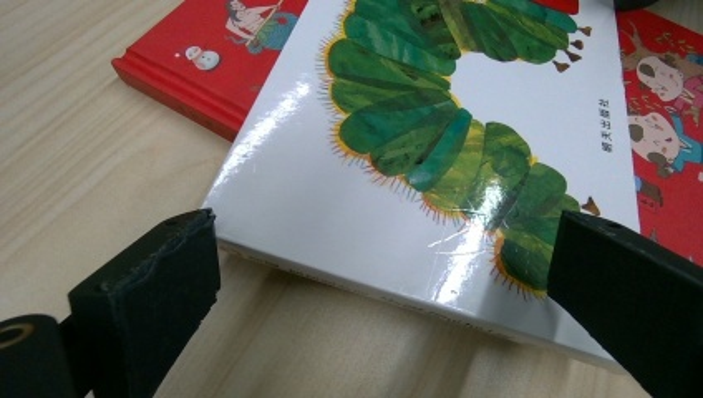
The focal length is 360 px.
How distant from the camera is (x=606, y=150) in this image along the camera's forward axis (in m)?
0.125

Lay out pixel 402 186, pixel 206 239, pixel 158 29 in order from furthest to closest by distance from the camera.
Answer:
pixel 158 29
pixel 402 186
pixel 206 239

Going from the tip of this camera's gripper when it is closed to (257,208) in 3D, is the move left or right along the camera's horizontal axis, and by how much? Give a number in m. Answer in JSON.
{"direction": "left", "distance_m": 0.036}

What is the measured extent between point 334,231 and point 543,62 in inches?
4.27

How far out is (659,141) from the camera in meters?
0.149

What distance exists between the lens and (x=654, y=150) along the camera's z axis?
0.483 ft

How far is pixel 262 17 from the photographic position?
148 millimetres

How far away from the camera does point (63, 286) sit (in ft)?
0.354

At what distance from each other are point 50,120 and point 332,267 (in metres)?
0.118

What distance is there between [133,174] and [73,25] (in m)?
0.077

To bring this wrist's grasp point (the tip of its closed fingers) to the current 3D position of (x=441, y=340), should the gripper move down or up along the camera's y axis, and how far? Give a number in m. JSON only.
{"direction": "down", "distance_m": 0.038}

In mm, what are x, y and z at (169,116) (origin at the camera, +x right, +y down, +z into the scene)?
(-69, -31, 136)

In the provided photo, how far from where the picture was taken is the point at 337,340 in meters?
0.112

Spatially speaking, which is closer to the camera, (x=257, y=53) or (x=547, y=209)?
(x=547, y=209)

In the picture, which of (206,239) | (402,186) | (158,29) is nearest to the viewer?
(206,239)

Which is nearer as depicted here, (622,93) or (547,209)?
(547,209)

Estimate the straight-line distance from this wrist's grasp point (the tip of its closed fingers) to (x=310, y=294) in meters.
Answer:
0.033

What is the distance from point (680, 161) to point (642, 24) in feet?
0.265

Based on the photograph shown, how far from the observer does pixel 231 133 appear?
129 millimetres

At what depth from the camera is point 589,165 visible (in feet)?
0.396

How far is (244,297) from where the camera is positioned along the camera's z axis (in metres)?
0.114

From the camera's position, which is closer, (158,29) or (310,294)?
(310,294)

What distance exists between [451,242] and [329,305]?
4.4cm

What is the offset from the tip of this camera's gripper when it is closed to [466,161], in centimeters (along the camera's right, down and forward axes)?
(2.7, -1.9, 0.1)

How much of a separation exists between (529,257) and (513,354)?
3.7cm

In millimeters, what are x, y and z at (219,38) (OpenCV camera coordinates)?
(-52, -63, 140)

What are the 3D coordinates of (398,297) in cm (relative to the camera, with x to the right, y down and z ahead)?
(1.3, 2.6, 9.7)
